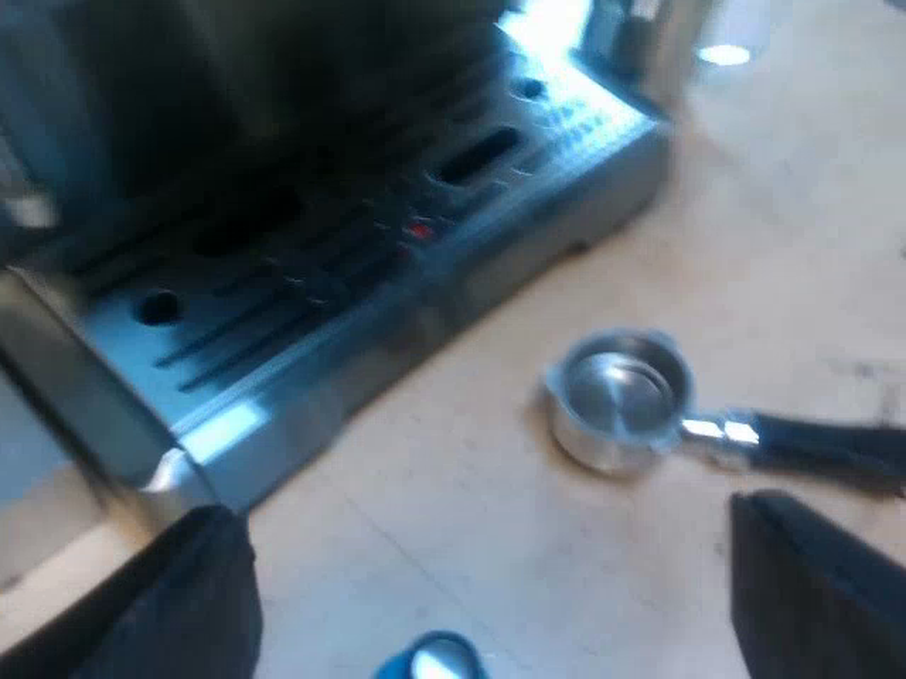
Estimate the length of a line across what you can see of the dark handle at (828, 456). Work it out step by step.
Real size: about 2.3 cm
Edge pixels: (826, 476), (832, 424)
Size in pixels = sqrt((832 - 826)^2 + (476 - 424)^2) = 52 px
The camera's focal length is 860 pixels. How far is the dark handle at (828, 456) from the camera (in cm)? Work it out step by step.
Depth = focal length * real size / size in pixels = 860 * 2.3 / 52 = 38.0 cm
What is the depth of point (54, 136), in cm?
33.7
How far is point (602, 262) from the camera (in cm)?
46.2
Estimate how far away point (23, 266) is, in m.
0.36
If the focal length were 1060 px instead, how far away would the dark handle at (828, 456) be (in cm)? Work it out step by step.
Depth = focal length * real size / size in pixels = 1060 * 2.3 / 52 = 46.9 cm
